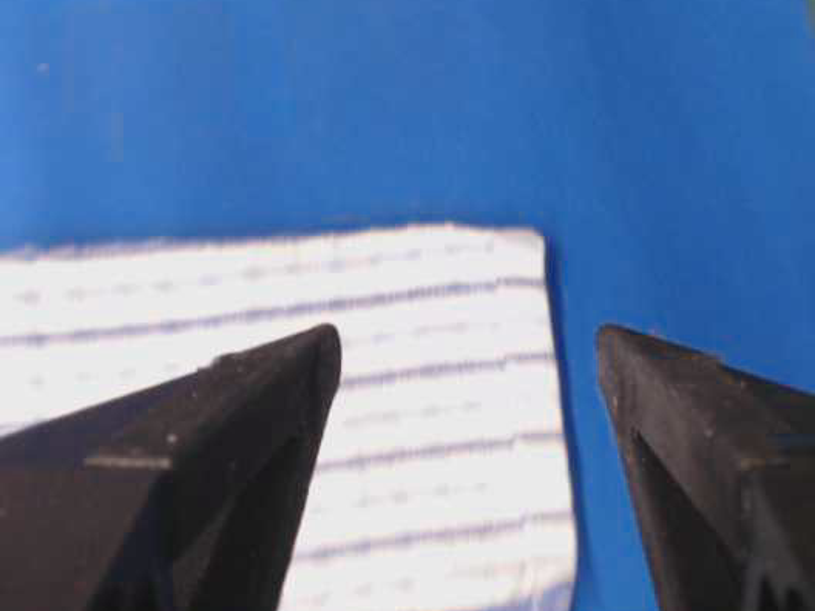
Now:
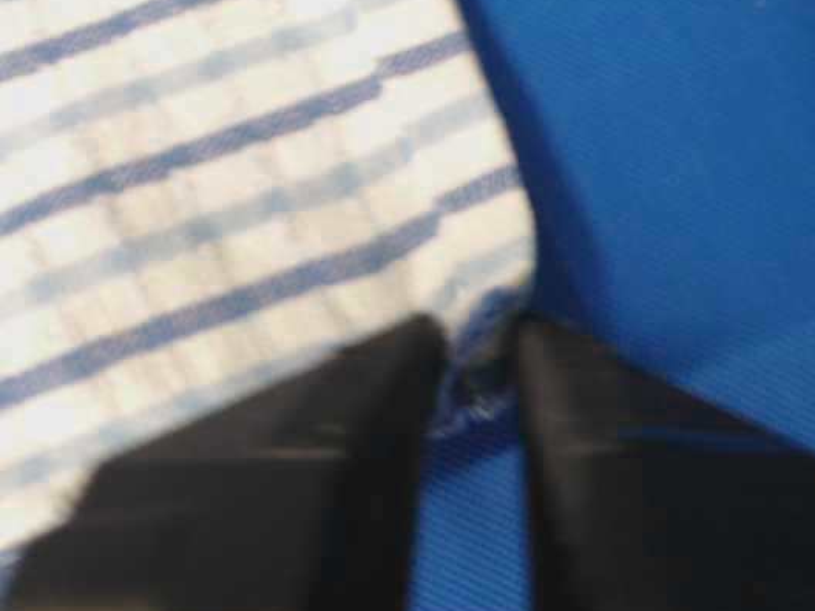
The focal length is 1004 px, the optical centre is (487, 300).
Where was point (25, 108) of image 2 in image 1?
[346, 424]
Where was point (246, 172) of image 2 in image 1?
[455, 490]
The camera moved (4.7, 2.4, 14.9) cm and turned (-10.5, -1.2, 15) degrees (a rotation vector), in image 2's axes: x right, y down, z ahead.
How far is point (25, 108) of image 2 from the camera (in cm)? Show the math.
In image 1: (346, 424)
Lens distortion: small
Corrected for the turn = (346, 424) rotated by (10.5, 1.2, -15) degrees = (381, 270)
Parallax in x = 381 - 25 = 356 px
Pixels from centre = 381 - 487 = -106 px
Depth = (focal length * move right - pixels from centre * move ahead) / parallax = (1004 * 4.7 - (-106) * 14.9) / 356 = (4718.8 - (-1579.4)) / 356 = 6298.2 / 356 = 17.7 cm
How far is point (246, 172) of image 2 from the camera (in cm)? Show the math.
In image 1: (455, 490)
Lens distortion: small
Corrected for the turn = (455, 490) rotated by (10.5, 1.2, -15) degrees = (502, 305)
Parallax in x = 502 - 246 = 256 px
Pixels from centre = 502 - 487 = 15 px
Depth = (focal length * move right - pixels from centre * move ahead) / parallax = (1004 * 4.7 - 15 * 14.9) / 256 = (4718.8 - 223.5) / 256 = 4495.3 / 256 = 17.6 cm
